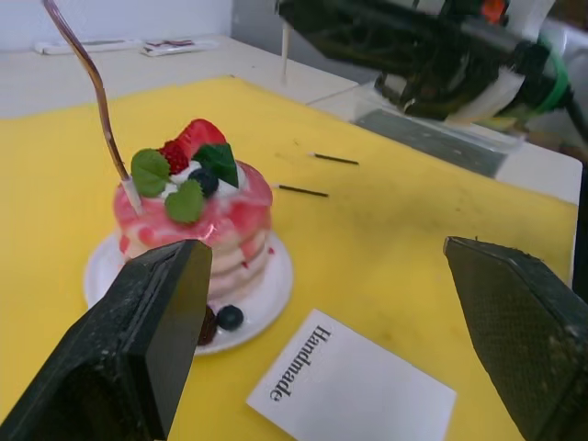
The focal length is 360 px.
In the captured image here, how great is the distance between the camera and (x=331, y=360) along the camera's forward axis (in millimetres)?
185

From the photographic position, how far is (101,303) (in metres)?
0.07

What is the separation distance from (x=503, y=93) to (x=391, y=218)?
154 millimetres

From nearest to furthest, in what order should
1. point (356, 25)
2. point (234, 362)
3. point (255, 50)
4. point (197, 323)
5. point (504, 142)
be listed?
1. point (197, 323)
2. point (356, 25)
3. point (234, 362)
4. point (504, 142)
5. point (255, 50)

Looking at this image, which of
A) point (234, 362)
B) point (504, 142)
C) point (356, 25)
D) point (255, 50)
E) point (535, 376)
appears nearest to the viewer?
point (535, 376)

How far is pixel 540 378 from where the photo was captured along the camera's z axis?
0.206 ft

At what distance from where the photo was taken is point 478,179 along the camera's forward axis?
1.348 ft

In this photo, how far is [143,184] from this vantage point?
17.2cm

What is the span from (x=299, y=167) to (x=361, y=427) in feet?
0.83

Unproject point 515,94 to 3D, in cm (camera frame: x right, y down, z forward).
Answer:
(11.4, -6.4, 18.3)

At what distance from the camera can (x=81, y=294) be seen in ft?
0.68

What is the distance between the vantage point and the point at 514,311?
7.1 centimetres

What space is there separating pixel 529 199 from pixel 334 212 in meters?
0.23

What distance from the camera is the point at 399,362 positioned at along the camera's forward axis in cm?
19.1

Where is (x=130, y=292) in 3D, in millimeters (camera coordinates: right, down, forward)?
(-30, 14, 66)

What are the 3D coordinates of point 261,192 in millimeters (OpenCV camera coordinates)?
(-18, -14, 200)

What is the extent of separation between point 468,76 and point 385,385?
157 millimetres

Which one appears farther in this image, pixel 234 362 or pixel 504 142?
pixel 504 142

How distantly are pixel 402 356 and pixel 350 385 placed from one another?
0.159 feet

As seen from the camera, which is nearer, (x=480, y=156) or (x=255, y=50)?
(x=480, y=156)

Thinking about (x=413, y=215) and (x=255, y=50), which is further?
(x=255, y=50)

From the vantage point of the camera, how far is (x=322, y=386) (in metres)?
0.17

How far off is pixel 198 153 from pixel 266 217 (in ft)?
0.16
